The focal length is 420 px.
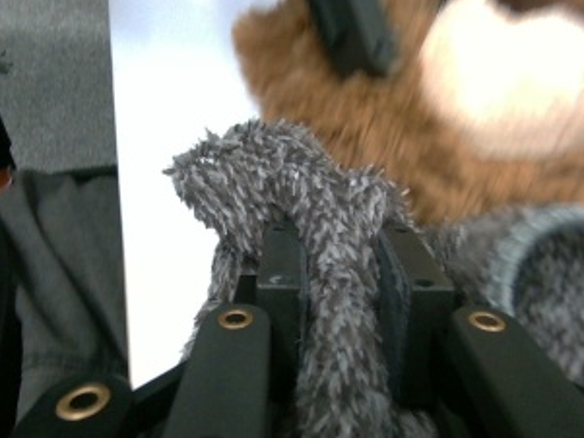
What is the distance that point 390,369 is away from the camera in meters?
0.07

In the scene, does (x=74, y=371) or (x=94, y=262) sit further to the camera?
(x=94, y=262)

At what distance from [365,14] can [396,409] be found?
0.10 metres

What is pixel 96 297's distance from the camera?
287 mm

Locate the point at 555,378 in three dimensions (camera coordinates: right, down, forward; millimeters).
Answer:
(34, 21, 54)

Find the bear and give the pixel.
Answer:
(505, 76)

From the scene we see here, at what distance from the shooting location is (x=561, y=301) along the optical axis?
3.48 inches

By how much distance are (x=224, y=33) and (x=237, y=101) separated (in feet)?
0.18

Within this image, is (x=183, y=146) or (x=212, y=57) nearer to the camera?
(x=183, y=146)

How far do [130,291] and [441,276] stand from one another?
5.67 inches

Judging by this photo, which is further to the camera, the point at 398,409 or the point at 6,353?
the point at 6,353

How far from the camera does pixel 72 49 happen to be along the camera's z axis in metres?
1.18

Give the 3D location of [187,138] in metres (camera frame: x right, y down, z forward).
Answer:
(-0.054, -0.042, 0.219)

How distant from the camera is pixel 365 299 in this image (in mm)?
81

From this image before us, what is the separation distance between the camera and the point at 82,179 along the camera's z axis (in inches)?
15.92

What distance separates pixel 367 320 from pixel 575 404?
1.36 inches

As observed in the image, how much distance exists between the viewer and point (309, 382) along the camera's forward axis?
0.07 m

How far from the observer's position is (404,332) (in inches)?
2.77
